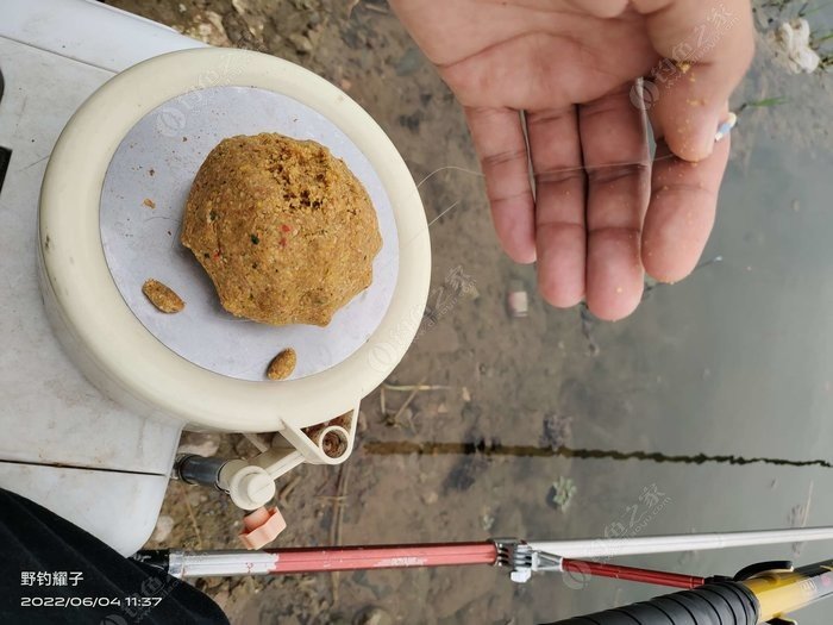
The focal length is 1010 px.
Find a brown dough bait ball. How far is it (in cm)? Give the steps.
Position in the image: (281, 229)
Edge pixels: (207, 157), (352, 298)
Size in pixels = √((352 − 207)² + (298 − 157)²) = 202 px
True size ≈ 9.5 cm
Depth = focal length × true size ÷ size in pixels = 1010 × 9.5 ÷ 202 = 47.5 cm
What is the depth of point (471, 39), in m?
0.626
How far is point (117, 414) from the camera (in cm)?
53.0
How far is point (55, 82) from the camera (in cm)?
54.3
